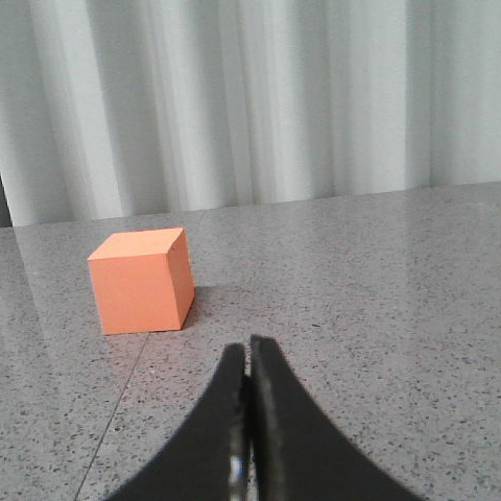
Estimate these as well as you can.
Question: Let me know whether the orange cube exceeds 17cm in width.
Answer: No

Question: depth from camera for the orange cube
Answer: 37.3cm

